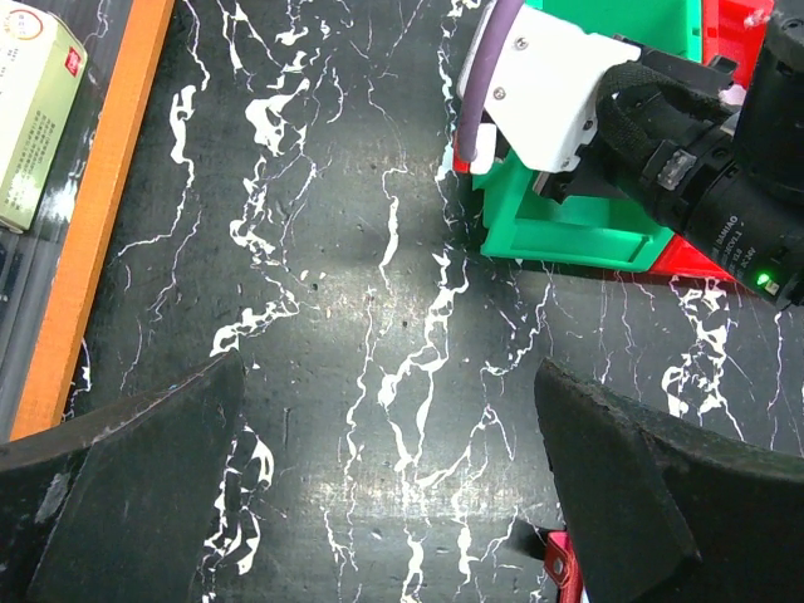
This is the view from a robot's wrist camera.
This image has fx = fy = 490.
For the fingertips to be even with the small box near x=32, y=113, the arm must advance 16 cm.
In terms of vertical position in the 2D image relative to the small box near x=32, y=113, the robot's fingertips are further down.
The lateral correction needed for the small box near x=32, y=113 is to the left.
